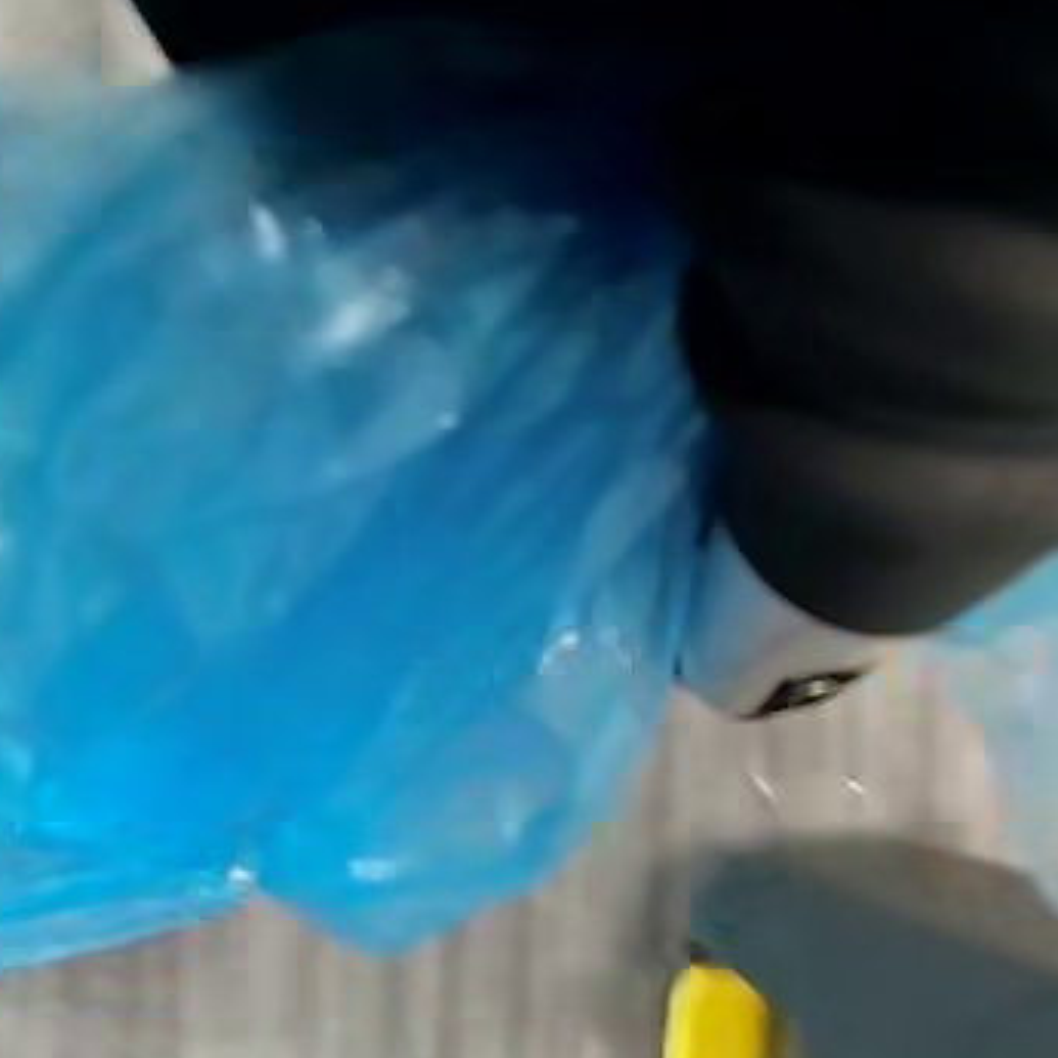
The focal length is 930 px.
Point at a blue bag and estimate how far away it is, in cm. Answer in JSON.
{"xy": [173, 522], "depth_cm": 9.5}
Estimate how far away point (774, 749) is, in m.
0.790
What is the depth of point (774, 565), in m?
0.095
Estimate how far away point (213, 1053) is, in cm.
57.7
